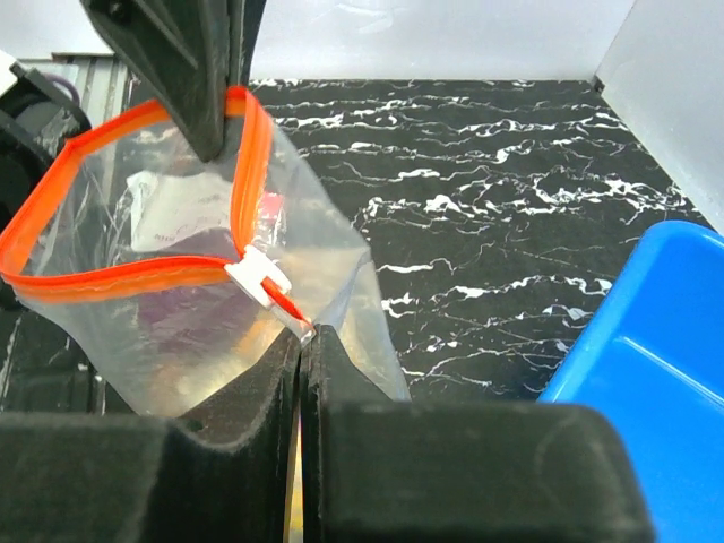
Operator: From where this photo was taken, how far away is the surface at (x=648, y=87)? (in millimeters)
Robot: around 744 mm
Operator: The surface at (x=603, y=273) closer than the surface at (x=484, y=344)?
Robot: no
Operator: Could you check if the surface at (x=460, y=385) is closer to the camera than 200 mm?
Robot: no
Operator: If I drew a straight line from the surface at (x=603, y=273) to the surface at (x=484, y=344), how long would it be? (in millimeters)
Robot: around 183 mm
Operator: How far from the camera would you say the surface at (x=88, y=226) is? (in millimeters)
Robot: around 231 mm
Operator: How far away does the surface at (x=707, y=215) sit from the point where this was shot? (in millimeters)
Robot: around 648 mm
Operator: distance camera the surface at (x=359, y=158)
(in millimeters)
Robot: around 602 mm
